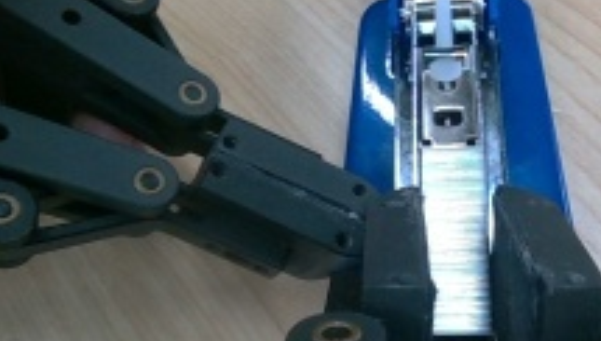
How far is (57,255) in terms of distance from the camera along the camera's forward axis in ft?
0.572

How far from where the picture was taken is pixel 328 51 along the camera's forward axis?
18.4 cm

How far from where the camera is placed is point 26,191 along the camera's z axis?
10.2 centimetres

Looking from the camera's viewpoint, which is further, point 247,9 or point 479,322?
point 247,9

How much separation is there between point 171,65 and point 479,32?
6.8cm

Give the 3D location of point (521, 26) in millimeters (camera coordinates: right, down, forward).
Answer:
(59, -39, 158)

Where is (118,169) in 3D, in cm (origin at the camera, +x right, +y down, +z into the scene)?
(-2.9, 0.0, 10.8)

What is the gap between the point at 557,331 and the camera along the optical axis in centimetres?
6.9

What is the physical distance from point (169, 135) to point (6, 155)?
30 mm

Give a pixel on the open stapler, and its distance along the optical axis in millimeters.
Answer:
[443,155], 107 millimeters

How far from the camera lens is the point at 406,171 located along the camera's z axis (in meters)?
0.121

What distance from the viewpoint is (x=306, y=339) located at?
0.069 m

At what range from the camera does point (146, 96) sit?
0.383ft

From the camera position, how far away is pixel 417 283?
7.2 cm

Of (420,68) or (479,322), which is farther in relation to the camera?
(420,68)

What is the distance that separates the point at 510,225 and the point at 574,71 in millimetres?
96

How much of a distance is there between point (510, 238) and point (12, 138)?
78 mm

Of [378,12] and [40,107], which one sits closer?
[40,107]
